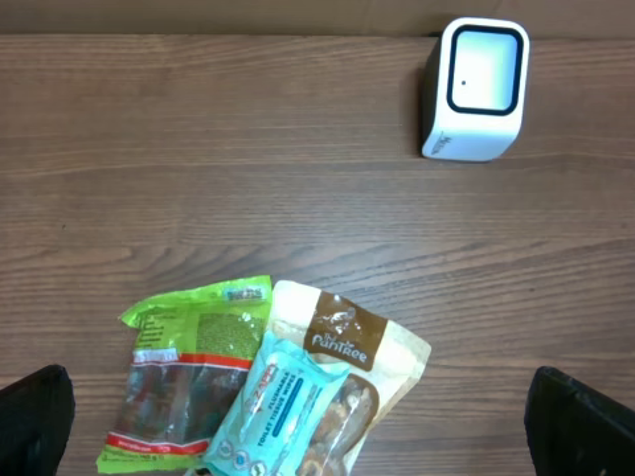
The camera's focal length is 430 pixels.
[INFO] point (244, 372) depth (from camera) (centimeters): 37
[INFO] lens-to-point (95, 245) distance (centimeters): 43
[INFO] depth at point (617, 349) (centimeters): 46
[INFO] depth to point (13, 413) (centimeters): 7
[INFO] excess range of point (515, 89) relative to point (622, 426) (centimeters): 37
